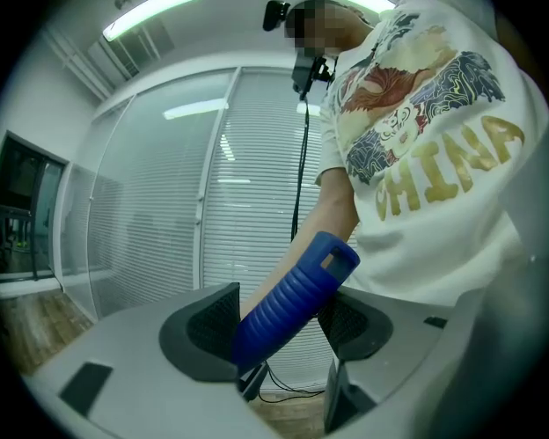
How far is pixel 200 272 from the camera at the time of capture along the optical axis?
0.590 m

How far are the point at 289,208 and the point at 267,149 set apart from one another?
34.6 cm

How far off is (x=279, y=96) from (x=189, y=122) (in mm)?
629

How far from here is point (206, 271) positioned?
596 mm

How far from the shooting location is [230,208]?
24.85 inches

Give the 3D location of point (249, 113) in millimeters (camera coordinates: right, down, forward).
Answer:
(-159, -666, 695)

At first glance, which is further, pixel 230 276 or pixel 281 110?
pixel 281 110

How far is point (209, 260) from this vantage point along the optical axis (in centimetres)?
60.2

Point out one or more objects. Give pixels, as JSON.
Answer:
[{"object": "blue grip", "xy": [289, 296]}]

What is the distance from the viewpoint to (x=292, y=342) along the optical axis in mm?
574

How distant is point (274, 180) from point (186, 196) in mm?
475

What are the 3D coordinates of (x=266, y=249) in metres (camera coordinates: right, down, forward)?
(-0.040, 0.142, 0.620)

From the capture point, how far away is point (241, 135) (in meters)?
0.674

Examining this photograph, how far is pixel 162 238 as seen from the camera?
595 mm

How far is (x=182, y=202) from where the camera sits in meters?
0.620

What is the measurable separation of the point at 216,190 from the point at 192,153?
11.50 inches
